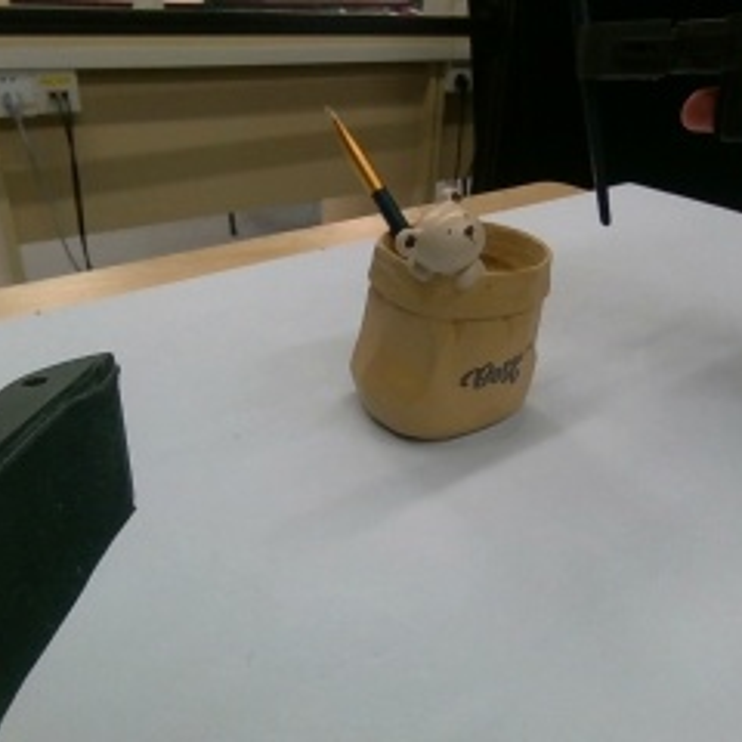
### the figurine @ (437, 245) how wide
0.032 m

### How far from the tan cup @ (443, 363) is the figurine @ (437, 245)?
0.051 m

